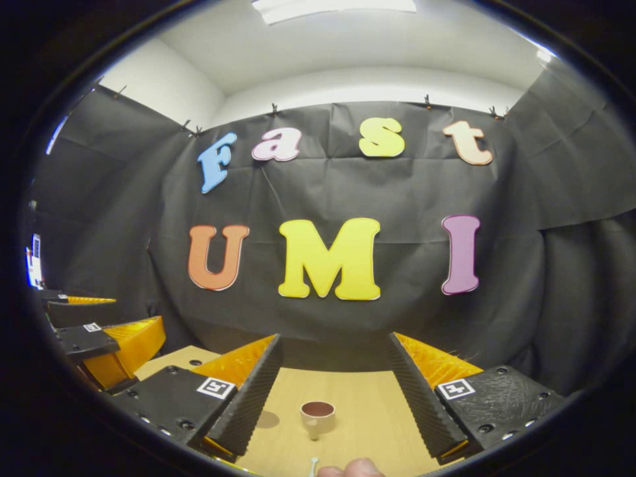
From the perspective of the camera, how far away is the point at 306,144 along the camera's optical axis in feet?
2.83

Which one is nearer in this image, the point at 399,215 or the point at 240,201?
the point at 399,215

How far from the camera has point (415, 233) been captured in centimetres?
68.3

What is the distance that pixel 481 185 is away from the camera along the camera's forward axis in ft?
2.12

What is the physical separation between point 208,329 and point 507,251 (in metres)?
1.29

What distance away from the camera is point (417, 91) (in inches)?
36.30

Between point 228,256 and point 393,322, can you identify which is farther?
point 228,256

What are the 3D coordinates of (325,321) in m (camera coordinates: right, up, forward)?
(0.021, -0.328, 0.684)

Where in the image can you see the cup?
[317,416]

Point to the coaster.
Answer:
[267,419]

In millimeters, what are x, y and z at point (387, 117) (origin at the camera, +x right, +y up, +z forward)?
(309, 657, 811)

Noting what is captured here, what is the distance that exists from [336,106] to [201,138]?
0.73 meters

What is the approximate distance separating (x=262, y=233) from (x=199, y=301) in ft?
1.48

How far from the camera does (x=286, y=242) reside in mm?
776

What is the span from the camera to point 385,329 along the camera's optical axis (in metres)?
0.64

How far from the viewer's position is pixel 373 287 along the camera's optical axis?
67.9 cm

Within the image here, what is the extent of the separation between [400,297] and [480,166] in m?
0.72

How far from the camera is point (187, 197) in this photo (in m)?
0.88

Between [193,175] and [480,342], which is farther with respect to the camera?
[193,175]
